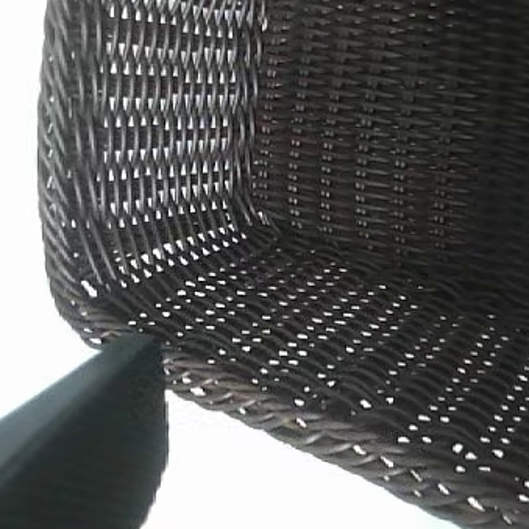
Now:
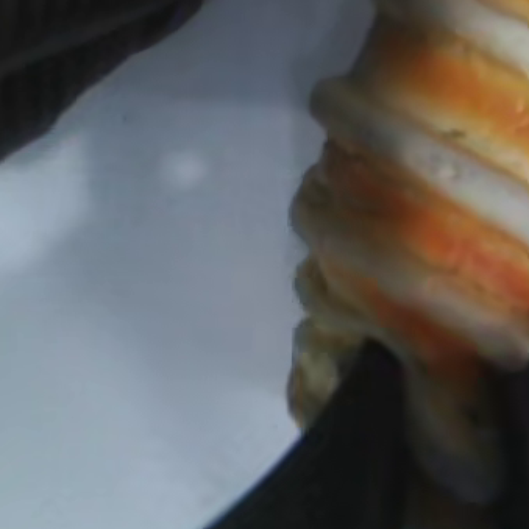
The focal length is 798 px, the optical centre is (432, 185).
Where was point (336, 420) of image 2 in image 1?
on the gripper
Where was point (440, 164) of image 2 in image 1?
out of view
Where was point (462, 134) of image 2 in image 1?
out of view
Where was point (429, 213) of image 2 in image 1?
out of view
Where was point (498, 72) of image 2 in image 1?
out of view
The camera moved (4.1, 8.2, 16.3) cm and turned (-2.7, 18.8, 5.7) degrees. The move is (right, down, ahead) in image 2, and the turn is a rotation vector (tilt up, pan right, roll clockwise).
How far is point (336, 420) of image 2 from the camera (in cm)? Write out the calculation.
Match in image 1: it moves with the camera, so can't triangulate
Depth ~ 9.1 cm
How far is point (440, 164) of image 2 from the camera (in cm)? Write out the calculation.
Match in image 1: out of view, so can't triangulate
Depth ~ 9.6 cm
